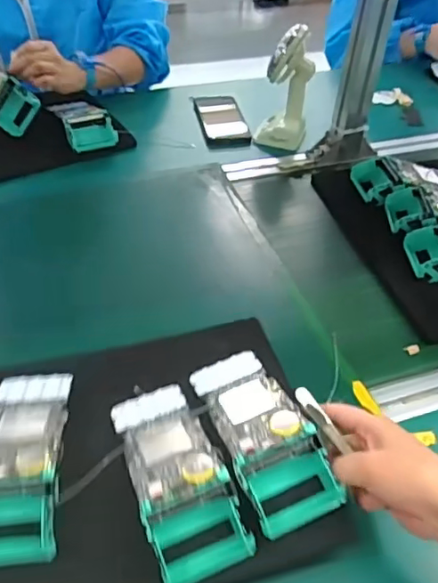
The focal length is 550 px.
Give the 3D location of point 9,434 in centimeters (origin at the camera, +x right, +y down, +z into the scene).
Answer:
(-17.5, 11.9, 46.1)

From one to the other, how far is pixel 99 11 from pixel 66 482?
93.1 centimetres

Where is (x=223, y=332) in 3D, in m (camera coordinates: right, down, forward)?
(0.005, 0.044, 0.590)

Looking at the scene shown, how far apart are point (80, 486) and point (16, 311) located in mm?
318

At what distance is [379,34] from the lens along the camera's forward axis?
0.769 metres

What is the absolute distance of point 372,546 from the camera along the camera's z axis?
470mm

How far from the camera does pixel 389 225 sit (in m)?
0.760

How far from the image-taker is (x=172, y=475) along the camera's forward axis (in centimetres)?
42.5

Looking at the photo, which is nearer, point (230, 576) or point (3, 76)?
point (230, 576)

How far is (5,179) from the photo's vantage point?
83.9 cm

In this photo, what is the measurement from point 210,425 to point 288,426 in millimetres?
69

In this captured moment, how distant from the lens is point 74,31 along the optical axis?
3.493ft

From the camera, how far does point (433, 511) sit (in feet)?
1.274

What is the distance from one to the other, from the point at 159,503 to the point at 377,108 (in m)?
0.949

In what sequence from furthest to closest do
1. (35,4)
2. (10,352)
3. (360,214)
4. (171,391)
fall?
1. (35,4)
2. (360,214)
3. (10,352)
4. (171,391)

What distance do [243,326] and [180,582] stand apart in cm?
26.7

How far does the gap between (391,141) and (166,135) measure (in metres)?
0.459

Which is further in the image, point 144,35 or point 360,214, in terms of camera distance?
point 144,35

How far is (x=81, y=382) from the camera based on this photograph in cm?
54.0

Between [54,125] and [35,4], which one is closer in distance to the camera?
[54,125]

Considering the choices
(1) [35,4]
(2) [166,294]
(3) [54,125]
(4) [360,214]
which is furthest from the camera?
(1) [35,4]

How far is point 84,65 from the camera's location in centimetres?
95.5

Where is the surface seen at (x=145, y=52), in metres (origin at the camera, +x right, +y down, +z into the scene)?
(-0.139, -0.452, 1.052)
